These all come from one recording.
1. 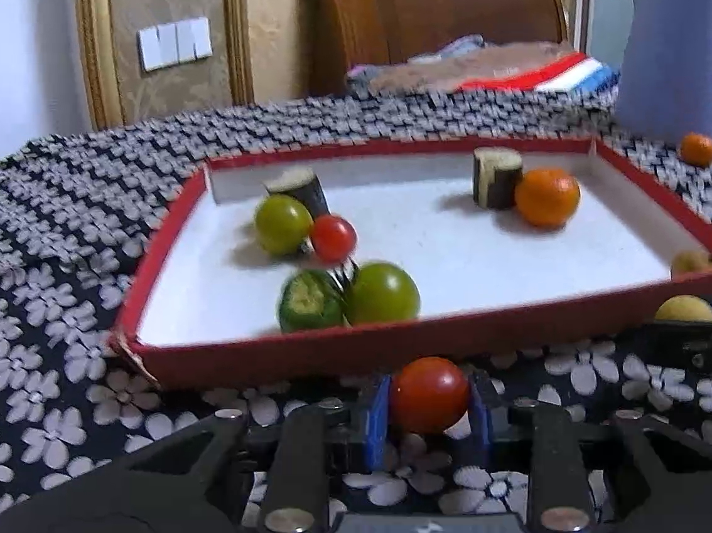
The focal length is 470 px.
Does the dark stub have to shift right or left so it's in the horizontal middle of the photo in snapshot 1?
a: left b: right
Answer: a
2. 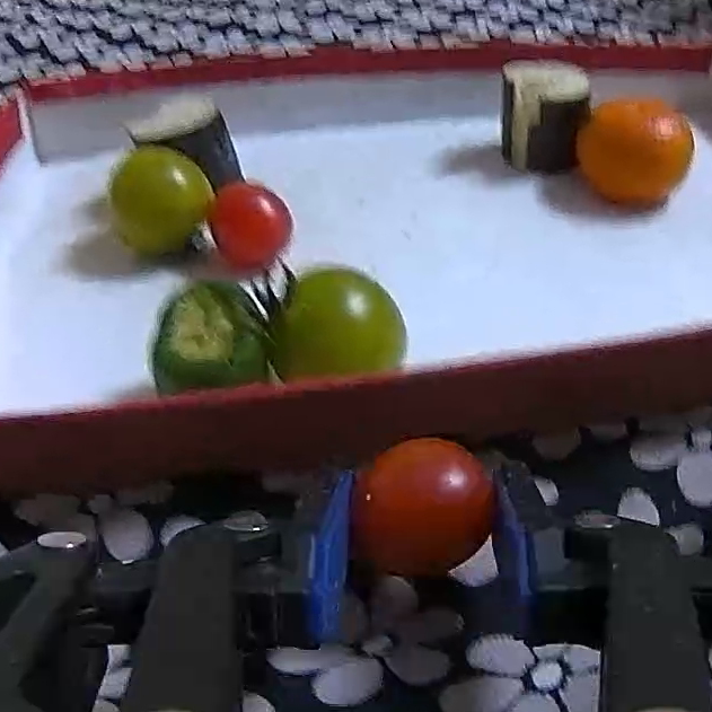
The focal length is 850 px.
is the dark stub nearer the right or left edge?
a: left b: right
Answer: b
